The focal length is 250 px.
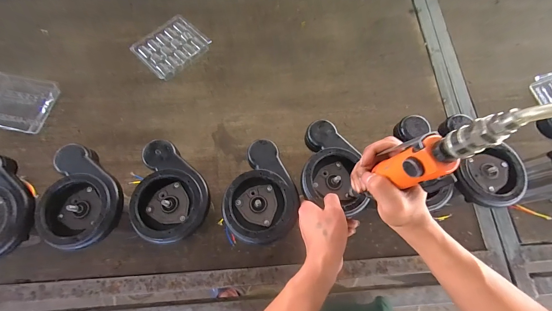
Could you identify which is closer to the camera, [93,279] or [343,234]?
[343,234]

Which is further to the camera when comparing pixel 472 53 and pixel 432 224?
pixel 472 53

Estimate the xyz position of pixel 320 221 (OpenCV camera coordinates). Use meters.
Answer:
(0.062, 0.093, 0.351)

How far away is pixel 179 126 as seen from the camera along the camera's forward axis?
0.65 m

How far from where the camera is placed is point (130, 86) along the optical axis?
68.7 centimetres

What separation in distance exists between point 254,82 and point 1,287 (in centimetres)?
71.6

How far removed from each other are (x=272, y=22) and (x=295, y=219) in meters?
0.64

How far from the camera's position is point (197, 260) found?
1.817 ft

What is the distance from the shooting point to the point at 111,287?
1.705ft

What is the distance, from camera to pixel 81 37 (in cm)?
75.1

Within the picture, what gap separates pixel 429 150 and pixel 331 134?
22.6 cm

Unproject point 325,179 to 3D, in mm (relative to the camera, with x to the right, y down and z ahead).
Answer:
(86, 42, 435)

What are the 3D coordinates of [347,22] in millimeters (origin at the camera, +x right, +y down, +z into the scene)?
(220, -411, 773)

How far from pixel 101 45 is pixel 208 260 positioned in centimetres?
69.1

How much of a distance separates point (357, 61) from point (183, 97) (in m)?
0.50

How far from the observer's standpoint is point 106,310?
1.678 ft

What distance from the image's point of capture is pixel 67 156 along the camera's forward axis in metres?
0.42

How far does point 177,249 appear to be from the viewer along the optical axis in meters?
0.56

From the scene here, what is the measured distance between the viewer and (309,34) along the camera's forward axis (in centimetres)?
75.9

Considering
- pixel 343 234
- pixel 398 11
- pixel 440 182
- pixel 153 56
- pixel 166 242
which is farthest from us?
pixel 398 11

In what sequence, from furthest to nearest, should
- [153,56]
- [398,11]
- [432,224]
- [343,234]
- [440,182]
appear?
[398,11], [153,56], [343,234], [432,224], [440,182]

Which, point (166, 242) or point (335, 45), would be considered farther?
point (335, 45)

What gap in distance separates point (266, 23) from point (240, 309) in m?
0.76
